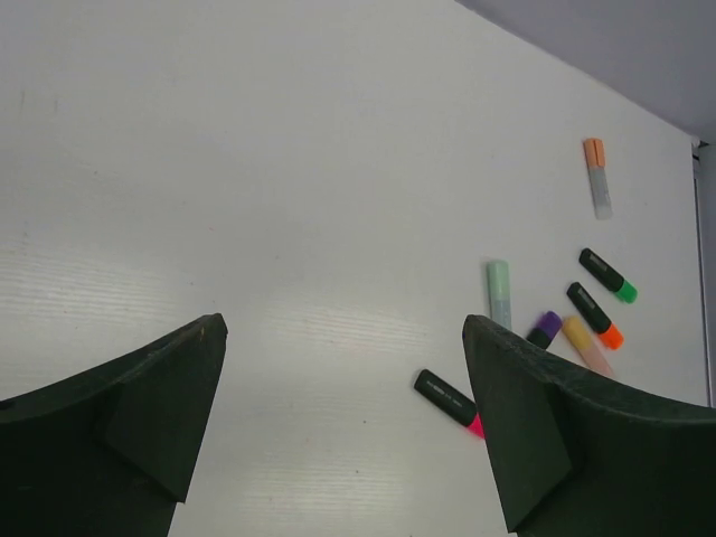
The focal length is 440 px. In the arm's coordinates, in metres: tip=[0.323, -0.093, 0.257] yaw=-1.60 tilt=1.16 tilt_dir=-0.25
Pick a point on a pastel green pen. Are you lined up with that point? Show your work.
Pastel green pen: at (498, 273)
Where the gripper would land, going straight down: (224, 351)
Error right in the image ≈ 0.294 m
Error up in the image ≈ 0.091 m
Image right, in the arm's axes = (cos(yaw), sin(yaw)) = (cos(-1.60), sin(-1.60)) = (-0.029, -1.000)
Image up, in the arm's axes = (-sin(yaw), cos(yaw)) = (1.000, -0.029)
Move = error right * image right + error up * image up = 0.294 * (-0.029, -1.000) + 0.091 * (1.000, -0.029) = (0.082, -0.297) m
Target = tip + move = (0.323, -0.093) + (0.082, -0.297) = (0.405, -0.390) m
Length of the move = sqrt(0.082^2 + (-0.297)^2) = 0.308 m
Lined up (within 0.02 m)? 0.308 >= 0.02, so no
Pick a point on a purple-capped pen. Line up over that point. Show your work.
Purple-capped pen: at (540, 336)
Where the gripper would land, going straight down: (224, 351)
Error right in the image ≈ 0.358 m
Error up in the image ≈ 0.021 m
Image right, in the arm's axes = (cos(yaw), sin(yaw)) = (cos(-1.60), sin(-1.60)) = (-0.029, -1.000)
Image up, in the arm's axes = (-sin(yaw), cos(yaw)) = (1.000, -0.029)
Move = error right * image right + error up * image up = 0.358 * (-0.029, -1.000) + 0.021 * (1.000, -0.029) = (0.011, -0.359) m
Target = tip + move = (0.323, -0.093) + (0.011, -0.359) = (0.334, -0.452) m
Length of the move = sqrt(0.011^2 + (-0.359)^2) = 0.359 m
Lined up to begin with (within 0.02 m)? 0.359 >= 0.02, so no
